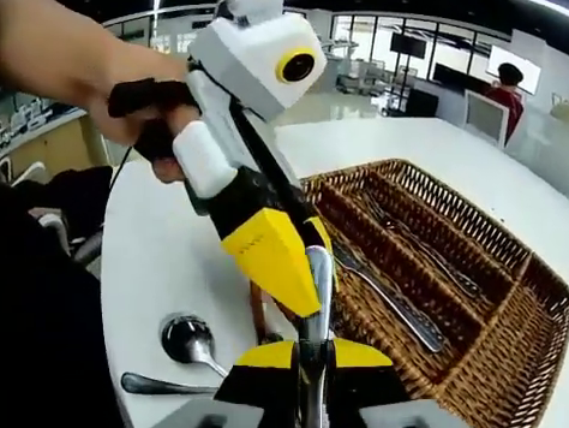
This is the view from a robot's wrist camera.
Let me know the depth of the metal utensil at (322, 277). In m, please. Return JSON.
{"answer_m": 0.121}
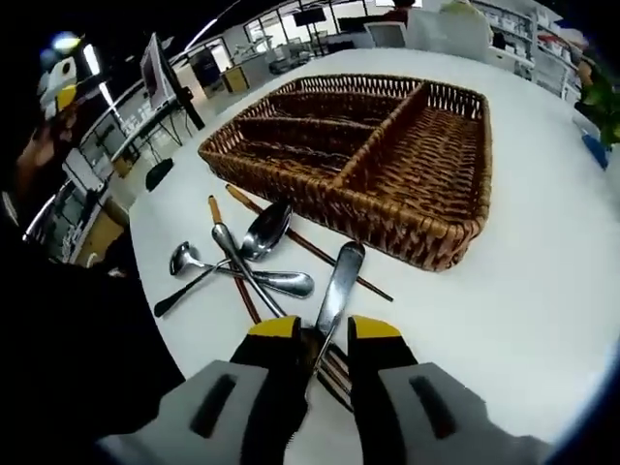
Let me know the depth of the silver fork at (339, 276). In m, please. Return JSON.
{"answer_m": 0.140}
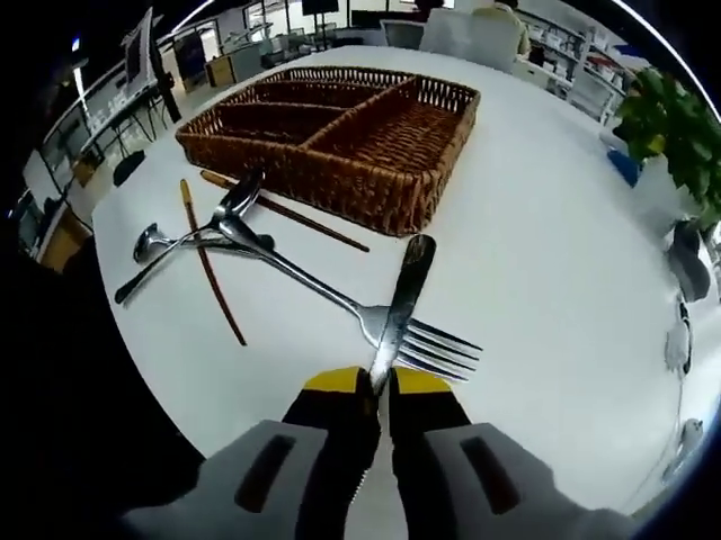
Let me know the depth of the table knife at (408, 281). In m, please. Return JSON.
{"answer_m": 0.149}
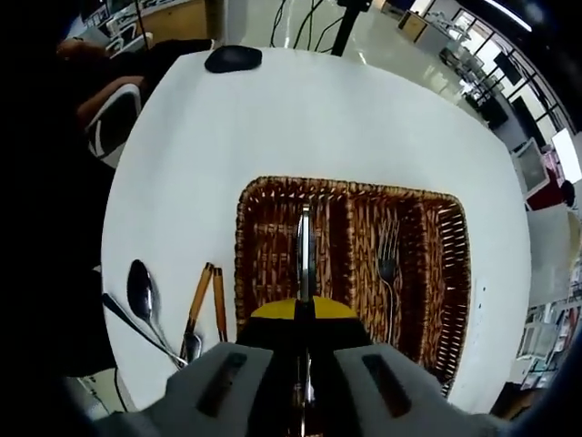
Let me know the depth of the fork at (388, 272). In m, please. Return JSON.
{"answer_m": 0.188}
